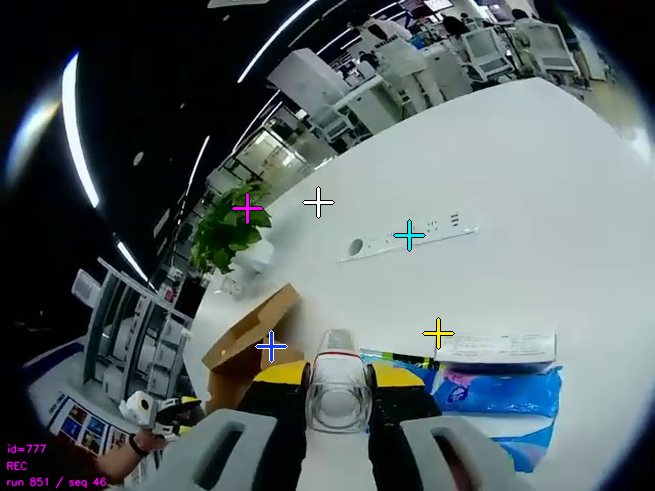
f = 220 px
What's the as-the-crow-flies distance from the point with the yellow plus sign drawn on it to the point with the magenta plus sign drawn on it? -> 24.7 in
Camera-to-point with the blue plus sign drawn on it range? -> 13.2 in
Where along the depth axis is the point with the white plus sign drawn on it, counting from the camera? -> 29.6 in
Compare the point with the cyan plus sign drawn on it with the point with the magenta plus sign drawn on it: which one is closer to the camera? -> the point with the cyan plus sign drawn on it
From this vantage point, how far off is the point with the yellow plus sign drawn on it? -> 9.4 in
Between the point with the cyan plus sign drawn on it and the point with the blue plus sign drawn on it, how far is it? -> 12.0 in
